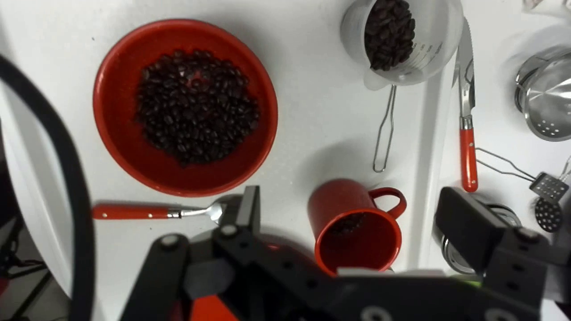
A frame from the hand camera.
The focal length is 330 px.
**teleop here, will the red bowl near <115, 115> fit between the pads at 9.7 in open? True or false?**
true

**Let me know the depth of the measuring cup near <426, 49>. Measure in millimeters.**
It's 347 mm away.

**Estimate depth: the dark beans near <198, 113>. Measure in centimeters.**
About 34.6 cm from the camera.

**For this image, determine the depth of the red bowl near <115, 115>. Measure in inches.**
Close to 12.4 in.

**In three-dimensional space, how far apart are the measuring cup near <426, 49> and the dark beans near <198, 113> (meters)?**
It comes to 0.251 m.

